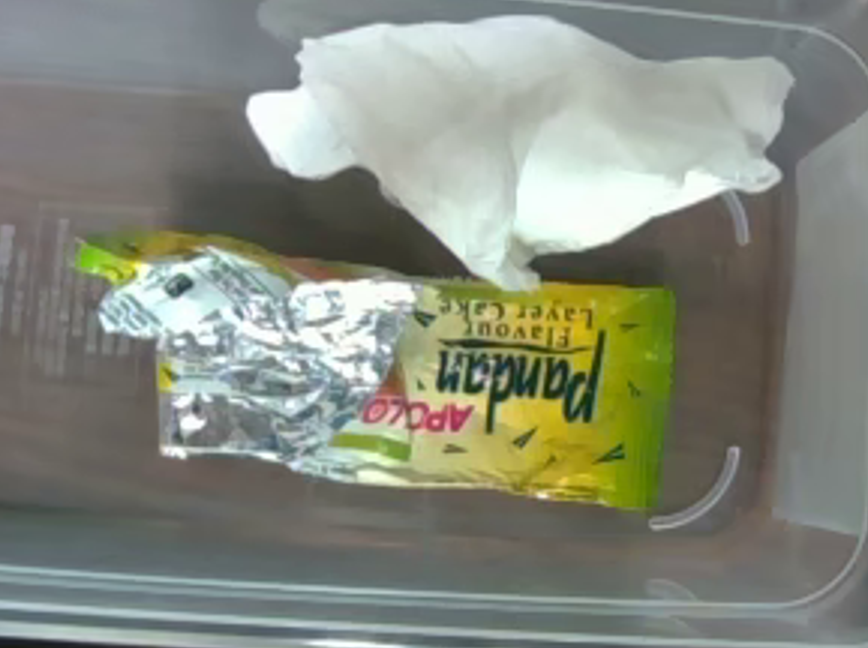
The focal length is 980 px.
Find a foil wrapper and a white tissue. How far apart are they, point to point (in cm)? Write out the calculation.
Foil wrapper: at (274, 343), depth ~ 22.0 cm
White tissue: at (536, 136), depth ~ 20.6 cm
Difference in the image plane ~ 7.3 cm
Depth difference = 22.0 - 20.6 = 1.4 cm
Total distance = sqrt(difference in the image plane**2 + depth difference**2) = sqrt(7.3**2 + 1.4**2) = 7.4 cm
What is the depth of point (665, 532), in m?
0.26
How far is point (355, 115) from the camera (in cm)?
20.6
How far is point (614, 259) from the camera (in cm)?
26.3
